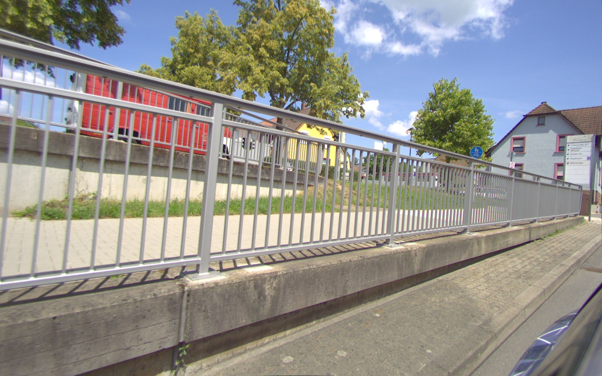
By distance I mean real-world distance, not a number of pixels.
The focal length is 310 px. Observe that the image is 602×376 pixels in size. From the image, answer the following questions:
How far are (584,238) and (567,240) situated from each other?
918mm

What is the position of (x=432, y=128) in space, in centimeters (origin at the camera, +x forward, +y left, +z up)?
(2216, -965, 383)

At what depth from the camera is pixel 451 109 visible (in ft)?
67.5

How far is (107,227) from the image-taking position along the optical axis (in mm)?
4211

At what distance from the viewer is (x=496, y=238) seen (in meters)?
5.82

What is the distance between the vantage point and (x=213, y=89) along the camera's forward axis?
2.20 metres

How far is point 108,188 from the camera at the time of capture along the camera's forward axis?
186 centimetres

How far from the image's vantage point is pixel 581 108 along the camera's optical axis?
3347 centimetres

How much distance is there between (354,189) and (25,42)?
276 cm

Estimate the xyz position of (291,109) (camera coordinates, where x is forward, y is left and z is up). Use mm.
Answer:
(2689, 52, 623)

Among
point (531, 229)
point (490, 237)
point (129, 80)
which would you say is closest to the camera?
point (129, 80)

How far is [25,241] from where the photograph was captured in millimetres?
3182

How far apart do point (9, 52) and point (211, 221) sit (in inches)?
151

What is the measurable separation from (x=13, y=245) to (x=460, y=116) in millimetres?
23648

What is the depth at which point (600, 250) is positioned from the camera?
764 cm

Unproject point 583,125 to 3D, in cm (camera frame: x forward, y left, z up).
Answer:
(3171, -2923, 578)

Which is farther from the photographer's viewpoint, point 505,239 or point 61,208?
point 505,239

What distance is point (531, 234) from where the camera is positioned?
7.42 metres

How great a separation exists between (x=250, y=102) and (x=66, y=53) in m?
1.17

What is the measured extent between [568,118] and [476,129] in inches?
769

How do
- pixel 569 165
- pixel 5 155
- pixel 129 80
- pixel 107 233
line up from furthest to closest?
1. pixel 569 165
2. pixel 5 155
3. pixel 107 233
4. pixel 129 80

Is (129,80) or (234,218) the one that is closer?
(129,80)

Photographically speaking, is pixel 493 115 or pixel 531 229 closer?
pixel 531 229
